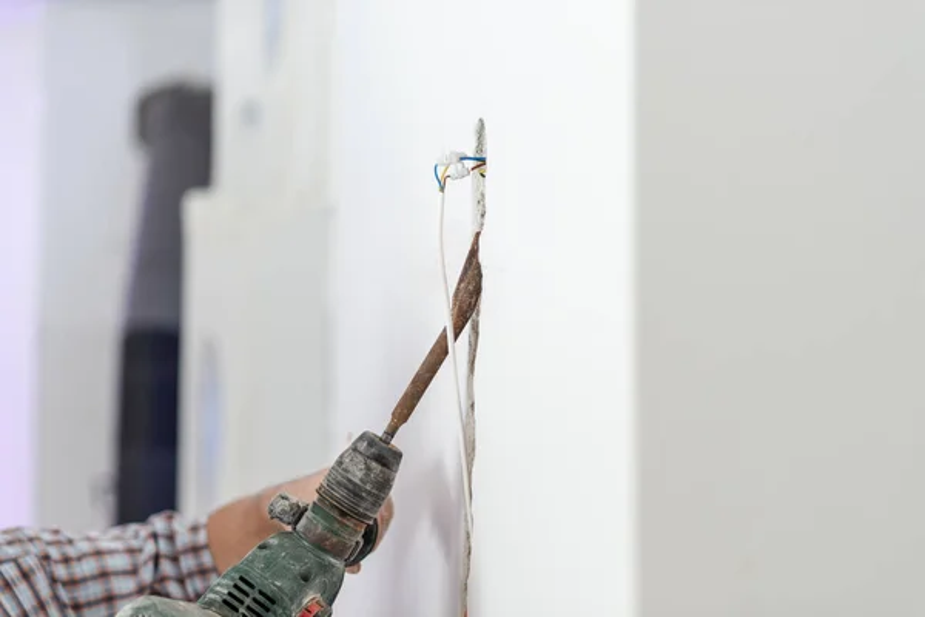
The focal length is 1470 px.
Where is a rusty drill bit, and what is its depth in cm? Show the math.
Pixel: (440, 346)
Edges: (390, 441), (480, 233)
Span in the image = √((480 - 390)² + (441 - 233)²) = 227 px
Real span ≈ 21.3 cm
Distance = focal length · real span / span in the image = 1470 · 21.3 / 227 = 137.9 cm
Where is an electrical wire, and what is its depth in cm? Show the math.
Pixel: (454, 355)
Edges: (438, 176), (469, 534)
Span in the image = √((469 - 438)² + (534 - 176)²) = 359 px
Real span ≈ 32.9 cm
Distance = focal length · real span / span in the image = 1470 · 32.9 / 359 = 134.7 cm
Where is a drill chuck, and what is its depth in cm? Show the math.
Pixel: (361, 478)
Edges: (339, 512), (384, 441)
Span in the image = √((384 - 339)² + (512 - 441)²) = 84 px
Real span ≈ 7.5 cm
Distance = focal length · real span / span in the image = 1470 · 7.5 / 84 = 131.2 cm
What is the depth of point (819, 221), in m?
1.10
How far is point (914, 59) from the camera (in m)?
1.14
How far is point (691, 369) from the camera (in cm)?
107.0
